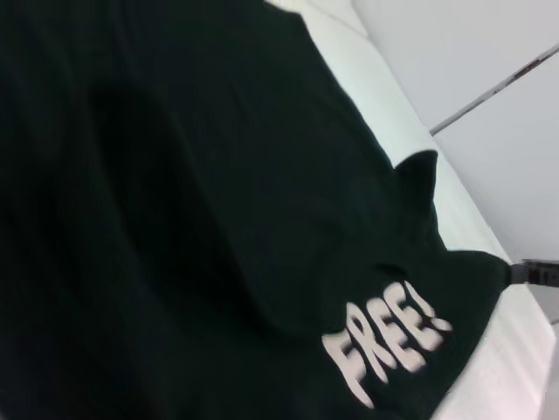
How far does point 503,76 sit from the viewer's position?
86.7 cm

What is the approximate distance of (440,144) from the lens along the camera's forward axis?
933mm

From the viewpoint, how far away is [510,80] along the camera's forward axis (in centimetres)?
86.5

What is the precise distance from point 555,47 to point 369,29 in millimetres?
305

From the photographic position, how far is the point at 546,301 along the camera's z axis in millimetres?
873

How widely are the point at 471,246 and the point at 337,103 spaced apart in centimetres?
29.9

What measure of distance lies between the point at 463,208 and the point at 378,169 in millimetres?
311

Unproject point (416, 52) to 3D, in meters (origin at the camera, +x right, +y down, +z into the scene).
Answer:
(0.247, -0.277, 0.930)

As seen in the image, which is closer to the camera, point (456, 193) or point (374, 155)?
point (374, 155)

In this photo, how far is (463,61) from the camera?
0.893m

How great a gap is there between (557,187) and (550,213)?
0.043 meters

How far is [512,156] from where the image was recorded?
87.8 cm

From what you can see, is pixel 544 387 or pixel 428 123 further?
pixel 428 123

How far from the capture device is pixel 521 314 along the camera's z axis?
732 mm

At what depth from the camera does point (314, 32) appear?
69.3cm

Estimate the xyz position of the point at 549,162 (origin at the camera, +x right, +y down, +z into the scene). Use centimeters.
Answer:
(43.7, -8.0, 85.0)

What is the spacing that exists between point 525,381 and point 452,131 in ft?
1.535

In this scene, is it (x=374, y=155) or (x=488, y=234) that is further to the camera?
(x=488, y=234)

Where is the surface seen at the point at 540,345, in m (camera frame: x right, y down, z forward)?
(0.357, 0.177, 0.720)

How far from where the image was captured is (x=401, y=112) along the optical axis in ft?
2.789

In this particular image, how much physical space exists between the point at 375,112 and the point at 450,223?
0.179 m
